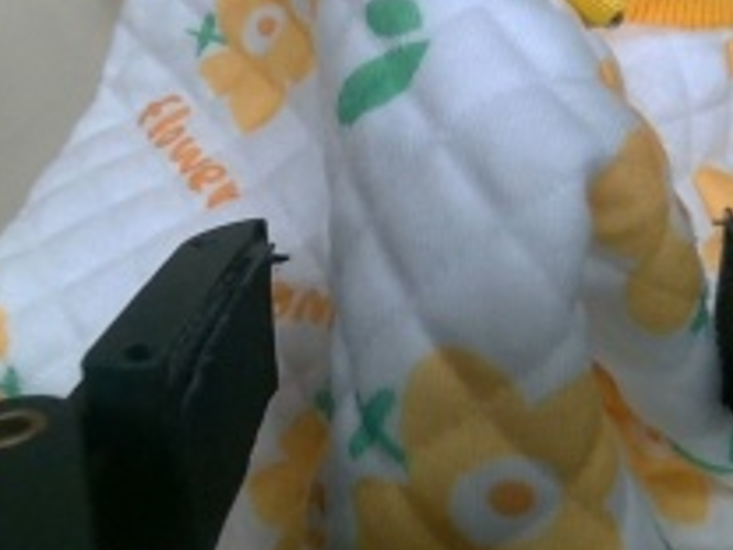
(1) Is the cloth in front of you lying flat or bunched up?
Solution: It's bunched up, with a raised fold between my gripper's jaws.
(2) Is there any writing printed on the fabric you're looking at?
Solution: Yes, there are orange letters printed on it.
(3) In this image, is the surface at (188,82) over 6 centimeters away from the camera?
Solution: yep
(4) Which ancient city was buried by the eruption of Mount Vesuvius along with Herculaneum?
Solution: Pompeii.
(5) Depth estimate for the surface at (170,216), please.
Solution: around 12.3 centimeters
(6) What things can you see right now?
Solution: I can see a white quilted cloth with a flower print, my black gripper jaws, some yellow ribbed material at the top and a plain greyish surface in the corner.
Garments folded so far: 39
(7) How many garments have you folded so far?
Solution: 39 garments.
